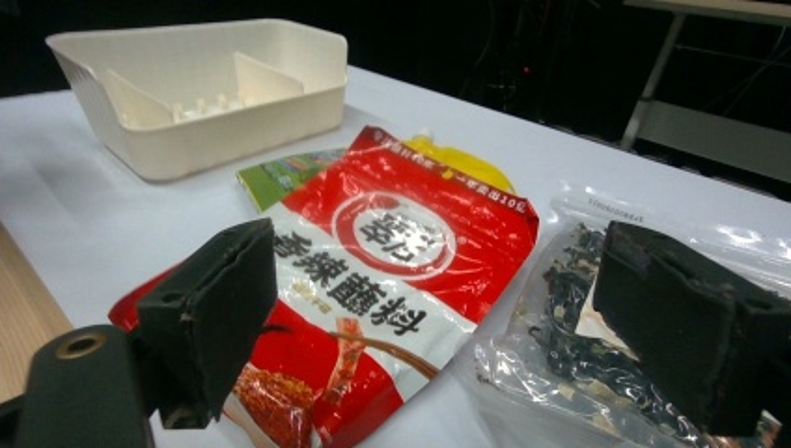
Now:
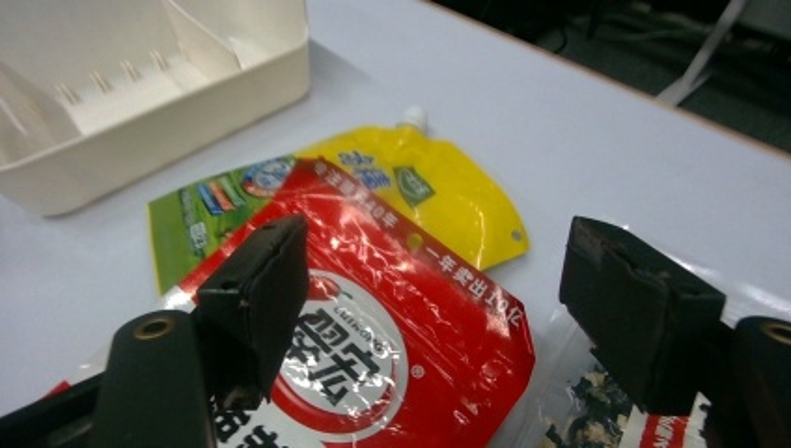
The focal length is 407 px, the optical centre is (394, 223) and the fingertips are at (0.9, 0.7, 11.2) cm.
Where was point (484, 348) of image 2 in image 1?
[506, 227]
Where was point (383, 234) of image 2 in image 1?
[425, 171]
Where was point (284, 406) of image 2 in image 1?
[370, 264]
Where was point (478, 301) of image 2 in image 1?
[496, 202]
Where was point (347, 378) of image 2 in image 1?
[412, 248]
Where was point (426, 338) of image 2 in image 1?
[465, 224]
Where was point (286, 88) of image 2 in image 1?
[329, 116]
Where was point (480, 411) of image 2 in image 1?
[507, 260]
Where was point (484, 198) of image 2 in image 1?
[483, 171]
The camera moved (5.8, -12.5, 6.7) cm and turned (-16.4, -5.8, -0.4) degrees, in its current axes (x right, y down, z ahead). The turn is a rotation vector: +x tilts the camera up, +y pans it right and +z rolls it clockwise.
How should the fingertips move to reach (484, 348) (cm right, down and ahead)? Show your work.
Match in image 1: (506, 227)
Lens distortion: small
With the camera's turn undone = (506, 227) rotated by (16.4, 5.8, 0.4) degrees = (558, 106)
Shift in y = 106 − 348 = -242 px
Pixels from centre = 106 − 223 = -117 px
Depth = (focal length × move down − pixels from centre × move ahead) / shift = (407 × (-12.5) − (-117) × 6.7) / (-242) = (-5087.5 − (-783.9)) / (-242) = -4303.6 / (-242) = 17.8 cm
Right of the camera = (x − centre x) × depth / focal length = (484 − 394) × 17.8 / 407 = 3.9 cm
Down from the camera = (y − centre y) × depth / focal length = (348 − 223) × 17.8 / 407 = 5.5 cm
Offset = (right, down, depth) − fingertips = (3.9, 5.5, 17.8) − (0.9, 0.7, 11.2) = (3.0, 4.8, 6.6) cm
Between the fingers? no
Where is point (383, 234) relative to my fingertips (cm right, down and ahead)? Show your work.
Match in image 1: (425, 171)
Lens distortion: small
With the camera's turn undone = (425, 171) rotated by (16.4, 5.8, 0.4) degrees = (472, 43)
Shift in y = 43 − 234 = -191 px
Pixels from centre = 43 − 223 = -180 px
Depth = (focal length × move down − pixels from centre × move ahead) / shift = (407 × (-12.5) − (-180) × 6.7) / (-191) = (-5087.5 − (-1206)) / (-191) = -3881.5 / (-191) = 20.3 cm
Right of the camera = (x − centre x) × depth / focal length = (383 − 394) × 20.3 / 407 = -0.5 cm
Down from the camera = (y − centre y) × depth / focal length = (234 − 223) × 20.3 / 407 = 0.5 cm
Offset = (right, down, depth) − fingertips = (-0.5, 0.5, 20.3) − (0.9, 0.7, 11.2) = (-1.4, -0.2, 9.1) cm
Between the fingers? no
